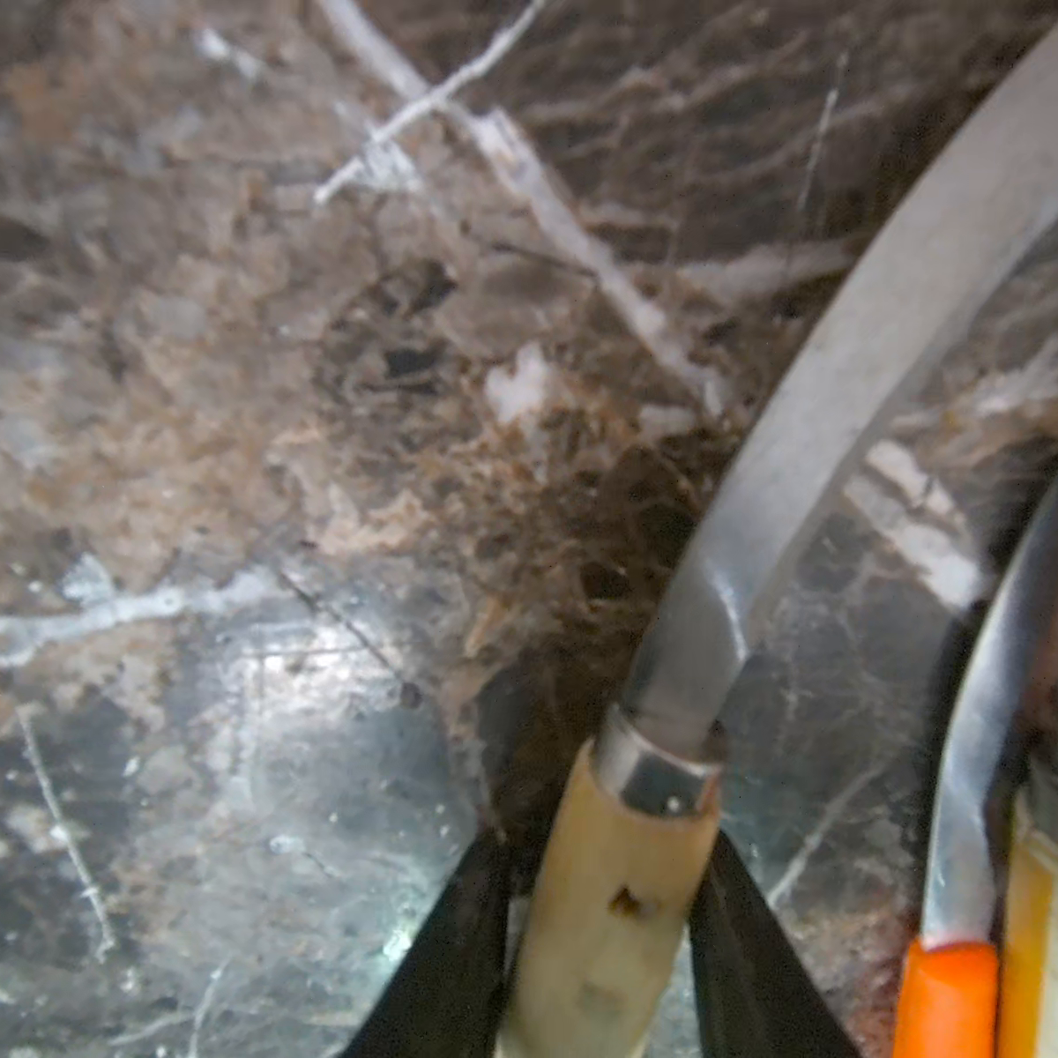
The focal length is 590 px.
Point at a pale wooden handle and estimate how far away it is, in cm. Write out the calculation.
Location: (627, 861)
Edge pixels: (533, 896), (678, 944)
Size in the image = sqrt((678 - 533)**2 + (944 - 896)**2) = 153 px
True size ~ 2.0 cm
Depth = focal length * true size / size in the image = 590 * 2.0 / 153 = 7.7 cm
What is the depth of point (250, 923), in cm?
9.8
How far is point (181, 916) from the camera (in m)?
0.096
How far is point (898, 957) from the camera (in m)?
0.111
